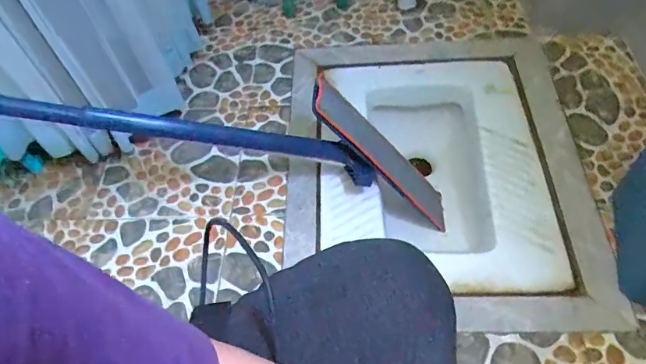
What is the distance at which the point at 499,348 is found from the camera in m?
0.72

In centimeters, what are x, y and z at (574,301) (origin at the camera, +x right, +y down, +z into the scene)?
(43.5, 20.7, 76.6)

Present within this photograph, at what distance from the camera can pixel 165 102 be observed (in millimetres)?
1107

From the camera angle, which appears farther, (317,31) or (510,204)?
(317,31)

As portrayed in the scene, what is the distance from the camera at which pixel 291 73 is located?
1132 mm

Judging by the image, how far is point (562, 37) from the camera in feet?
3.81

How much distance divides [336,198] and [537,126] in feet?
1.69

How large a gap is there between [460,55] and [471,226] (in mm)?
465

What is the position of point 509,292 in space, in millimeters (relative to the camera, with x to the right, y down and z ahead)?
(336, 199, 800)

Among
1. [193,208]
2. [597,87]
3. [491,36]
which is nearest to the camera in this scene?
[193,208]

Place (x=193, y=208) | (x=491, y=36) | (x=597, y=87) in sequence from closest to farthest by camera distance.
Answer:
(x=193, y=208)
(x=597, y=87)
(x=491, y=36)

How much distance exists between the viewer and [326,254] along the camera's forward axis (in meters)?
0.39

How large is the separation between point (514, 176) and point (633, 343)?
0.39 metres

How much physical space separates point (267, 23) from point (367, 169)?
0.58 m

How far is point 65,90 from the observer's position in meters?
0.80

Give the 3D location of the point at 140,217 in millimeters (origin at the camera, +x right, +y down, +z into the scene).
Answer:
(-377, 74, 917)

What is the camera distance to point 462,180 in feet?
3.67

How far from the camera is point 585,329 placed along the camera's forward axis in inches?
28.81

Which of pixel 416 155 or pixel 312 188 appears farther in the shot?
pixel 416 155

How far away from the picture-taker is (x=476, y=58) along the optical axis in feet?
3.83

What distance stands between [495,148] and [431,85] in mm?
254

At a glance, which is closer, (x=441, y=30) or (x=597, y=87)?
(x=597, y=87)

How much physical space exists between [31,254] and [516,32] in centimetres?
126.3
